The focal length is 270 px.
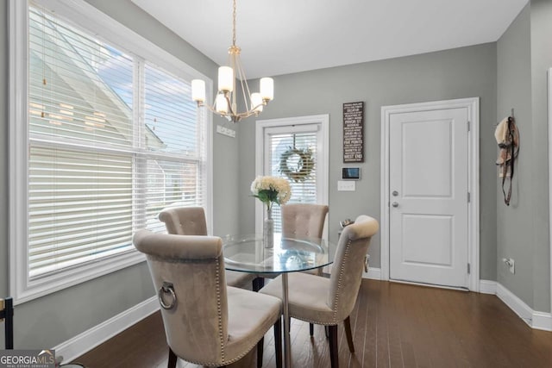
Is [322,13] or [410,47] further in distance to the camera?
[410,47]

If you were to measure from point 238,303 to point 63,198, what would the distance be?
4.39 feet

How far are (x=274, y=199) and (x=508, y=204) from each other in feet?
7.63

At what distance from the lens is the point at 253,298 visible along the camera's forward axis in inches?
64.9

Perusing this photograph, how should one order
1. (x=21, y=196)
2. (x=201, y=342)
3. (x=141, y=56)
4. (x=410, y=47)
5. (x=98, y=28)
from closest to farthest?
(x=201, y=342) → (x=21, y=196) → (x=98, y=28) → (x=141, y=56) → (x=410, y=47)

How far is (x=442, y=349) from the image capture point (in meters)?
1.93

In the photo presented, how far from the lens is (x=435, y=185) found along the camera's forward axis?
3068 mm

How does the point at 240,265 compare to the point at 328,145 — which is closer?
the point at 240,265

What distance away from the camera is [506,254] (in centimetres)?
266

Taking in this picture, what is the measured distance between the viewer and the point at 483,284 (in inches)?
114

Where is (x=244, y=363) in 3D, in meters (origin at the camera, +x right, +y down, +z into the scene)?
(-0.21, 1.18, 1.79)

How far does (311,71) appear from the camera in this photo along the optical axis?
3582mm

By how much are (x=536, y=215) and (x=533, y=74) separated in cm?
117

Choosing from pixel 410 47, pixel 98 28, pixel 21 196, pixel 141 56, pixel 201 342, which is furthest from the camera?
pixel 410 47

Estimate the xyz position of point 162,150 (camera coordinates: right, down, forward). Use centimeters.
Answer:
(-110, -33, 263)

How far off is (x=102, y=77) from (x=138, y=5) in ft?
2.52

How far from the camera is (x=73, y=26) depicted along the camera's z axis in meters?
1.85

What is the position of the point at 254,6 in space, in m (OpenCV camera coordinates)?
(-0.18, -1.50, 2.30)

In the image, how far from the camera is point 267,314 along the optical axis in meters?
1.50

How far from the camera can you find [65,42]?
1.82m

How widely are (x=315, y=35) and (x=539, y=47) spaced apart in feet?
6.21

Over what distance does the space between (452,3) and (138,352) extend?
3654mm
